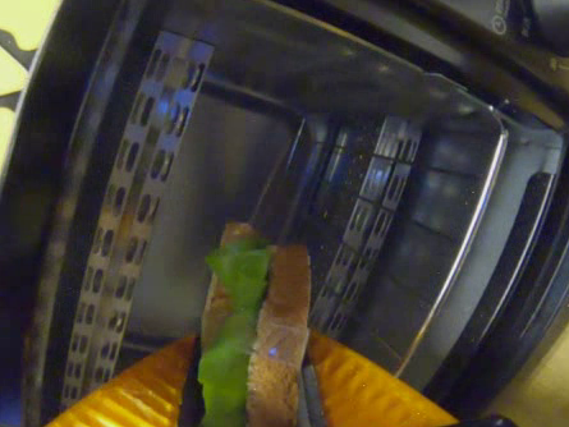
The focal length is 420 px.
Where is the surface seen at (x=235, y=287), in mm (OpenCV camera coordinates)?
(-15, 26, 127)

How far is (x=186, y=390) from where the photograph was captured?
10.2 cm

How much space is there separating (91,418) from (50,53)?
0.10m

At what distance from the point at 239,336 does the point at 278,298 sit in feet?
0.06

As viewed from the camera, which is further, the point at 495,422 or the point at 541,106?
the point at 541,106

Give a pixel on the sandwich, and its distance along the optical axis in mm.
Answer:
(251, 343), 116 mm

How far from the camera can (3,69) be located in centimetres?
43.4

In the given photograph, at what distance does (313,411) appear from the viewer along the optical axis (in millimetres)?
92

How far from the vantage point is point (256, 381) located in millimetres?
108

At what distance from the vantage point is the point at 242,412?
103 millimetres

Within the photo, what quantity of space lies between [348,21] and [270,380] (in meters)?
0.11

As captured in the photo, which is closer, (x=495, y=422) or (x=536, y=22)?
(x=495, y=422)

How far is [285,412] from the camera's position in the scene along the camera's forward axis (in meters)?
0.10

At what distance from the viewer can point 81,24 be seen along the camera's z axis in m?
0.07

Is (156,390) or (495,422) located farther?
(156,390)

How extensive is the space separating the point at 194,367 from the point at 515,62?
0.462 feet

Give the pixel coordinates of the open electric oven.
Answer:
(225, 125)

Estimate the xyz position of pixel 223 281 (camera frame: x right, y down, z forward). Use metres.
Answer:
(-0.019, 0.025, 0.129)

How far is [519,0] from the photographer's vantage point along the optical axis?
3.62 inches
